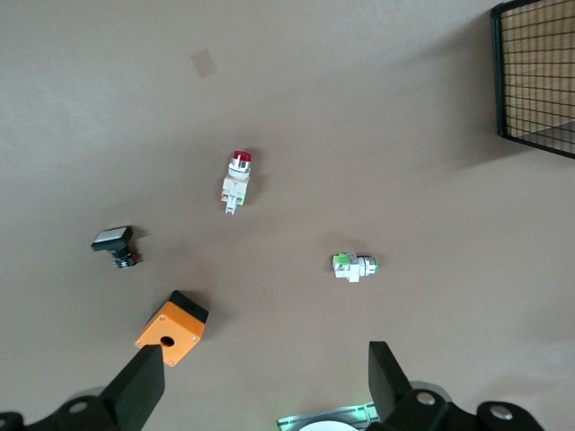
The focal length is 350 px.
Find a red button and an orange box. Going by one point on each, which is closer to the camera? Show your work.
Red button: at (236, 180), depth ≈ 46.1 cm
Orange box: at (172, 329), depth ≈ 51.6 cm
Depths: 46.1 < 51.6
Closer: red button
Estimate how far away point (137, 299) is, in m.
0.574
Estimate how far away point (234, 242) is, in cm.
53.0
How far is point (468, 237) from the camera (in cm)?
52.4
